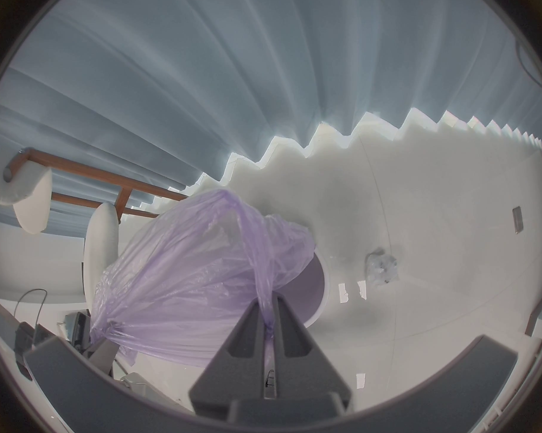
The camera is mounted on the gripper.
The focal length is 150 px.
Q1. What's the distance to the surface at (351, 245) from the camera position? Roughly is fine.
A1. around 452 mm

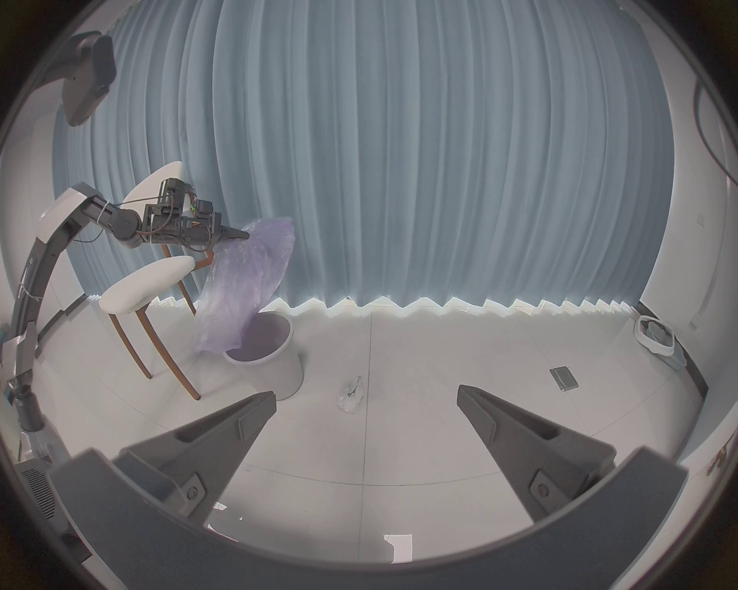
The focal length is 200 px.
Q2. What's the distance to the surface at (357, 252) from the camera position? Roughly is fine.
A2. around 829 mm

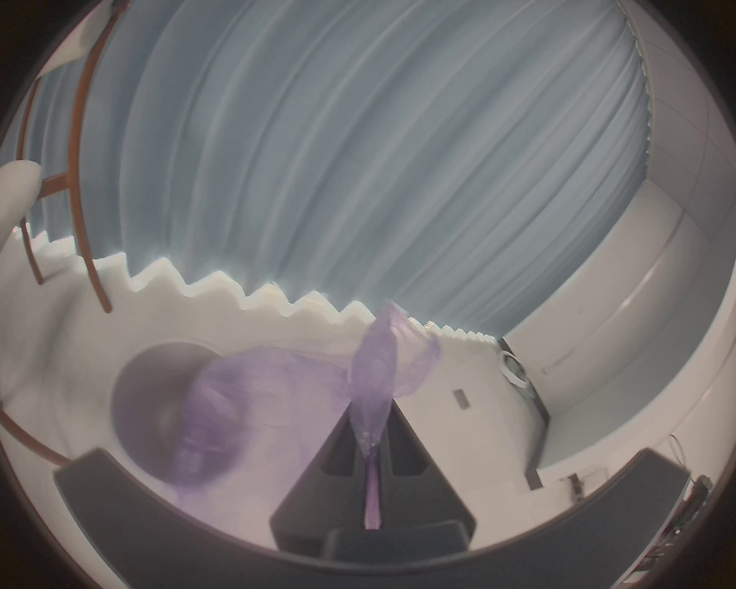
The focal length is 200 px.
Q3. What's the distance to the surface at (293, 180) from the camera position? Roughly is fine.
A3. around 402 mm

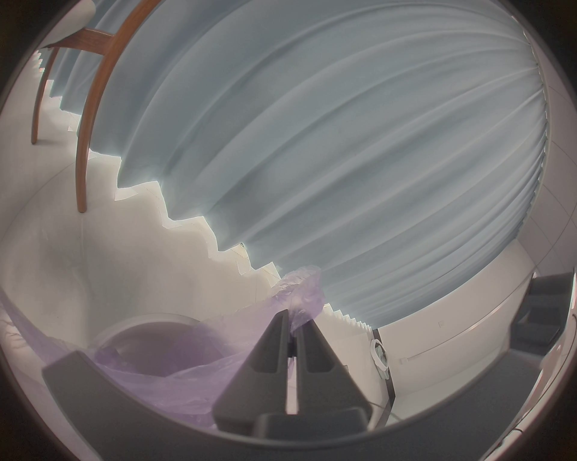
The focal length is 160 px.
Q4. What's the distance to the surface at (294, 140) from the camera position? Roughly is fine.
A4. around 387 mm

